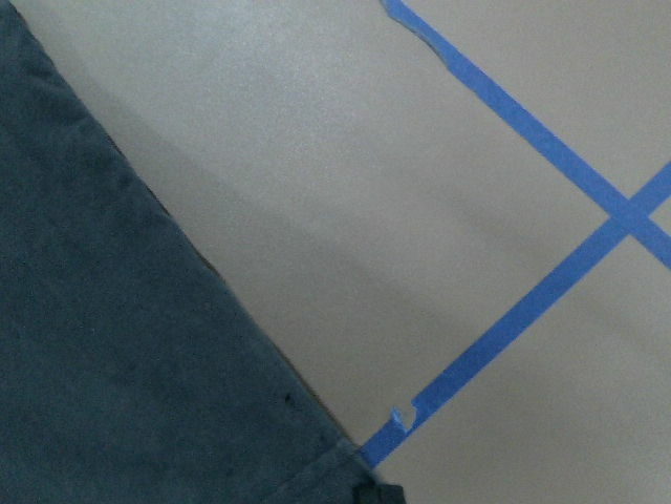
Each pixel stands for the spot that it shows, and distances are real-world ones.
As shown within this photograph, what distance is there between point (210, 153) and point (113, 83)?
7.1cm

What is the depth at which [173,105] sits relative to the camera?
250mm

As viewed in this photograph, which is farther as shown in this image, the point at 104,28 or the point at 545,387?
the point at 104,28

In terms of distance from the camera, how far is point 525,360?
0.660 feet

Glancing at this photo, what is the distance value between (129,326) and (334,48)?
165mm

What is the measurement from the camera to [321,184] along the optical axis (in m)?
0.229

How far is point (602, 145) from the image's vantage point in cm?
21.0

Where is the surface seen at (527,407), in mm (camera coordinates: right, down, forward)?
(78, 64, 198)

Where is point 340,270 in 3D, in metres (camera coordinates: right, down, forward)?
(0.002, 0.009, 0.221)

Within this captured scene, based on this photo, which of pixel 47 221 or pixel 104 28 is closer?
pixel 47 221

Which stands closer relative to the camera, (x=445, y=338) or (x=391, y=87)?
(x=445, y=338)

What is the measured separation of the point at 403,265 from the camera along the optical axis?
0.710ft

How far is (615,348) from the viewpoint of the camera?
196 mm

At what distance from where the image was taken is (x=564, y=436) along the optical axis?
19.4 centimetres

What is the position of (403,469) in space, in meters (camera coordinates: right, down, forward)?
(0.028, 0.092, 0.203)

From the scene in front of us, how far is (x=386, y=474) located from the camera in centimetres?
20.3

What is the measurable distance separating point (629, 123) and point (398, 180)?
102mm

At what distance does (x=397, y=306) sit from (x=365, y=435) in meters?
0.057

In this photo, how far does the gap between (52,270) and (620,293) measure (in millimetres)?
257

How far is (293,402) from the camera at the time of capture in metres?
0.207

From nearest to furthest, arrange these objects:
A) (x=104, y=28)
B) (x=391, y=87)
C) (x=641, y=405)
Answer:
(x=641, y=405) < (x=391, y=87) < (x=104, y=28)

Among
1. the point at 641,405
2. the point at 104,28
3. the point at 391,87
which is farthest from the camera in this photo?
the point at 104,28

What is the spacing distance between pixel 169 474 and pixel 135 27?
22.6cm
